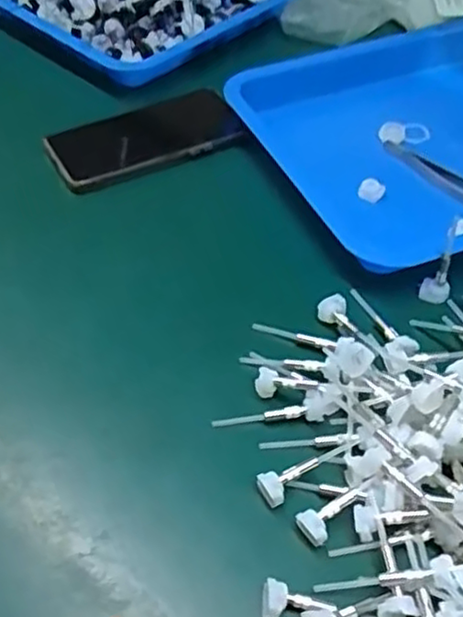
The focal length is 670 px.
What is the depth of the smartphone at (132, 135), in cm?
57.7
